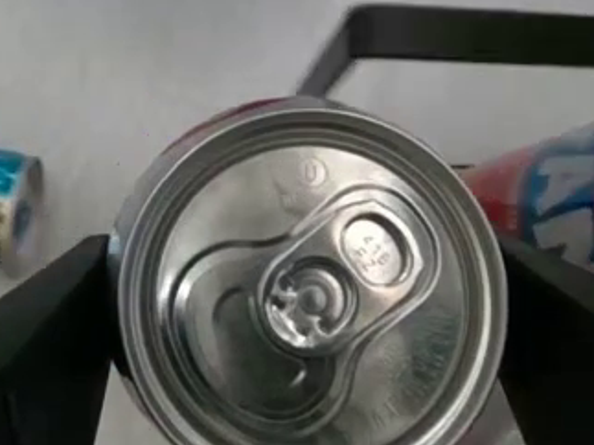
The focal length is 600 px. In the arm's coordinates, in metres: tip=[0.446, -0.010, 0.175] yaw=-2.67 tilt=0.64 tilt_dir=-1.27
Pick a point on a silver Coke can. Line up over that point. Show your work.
Silver Coke can: pixel (308, 263)
Going straight down, the gripper lands at: (291, 273)
Offset right in the image ≈ -0.002 m
Offset up in the image ≈ -0.001 m
Image right, in the arm's axes = (cos(yaw), sin(yaw)) = (cos(-2.67), sin(-2.67)) = (-0.891, -0.454)
Image up, in the arm's axes = (-sin(yaw), cos(yaw)) = (0.454, -0.891)
Move = offset right * image right + offset up * image up = -0.002 * (-0.891, -0.454) + (-0.001) * (0.454, -0.891) = (0.001, 0.002) m
Goal = tip + move = (0.446, -0.010) + (0.001, 0.002) = (0.447, -0.008) m
Distance to move = sqrt(0.001^2 + 0.002^2) = 0.002 m
Lined up before the move (within 0.02 m)? 0.002 < 0.02, so yes
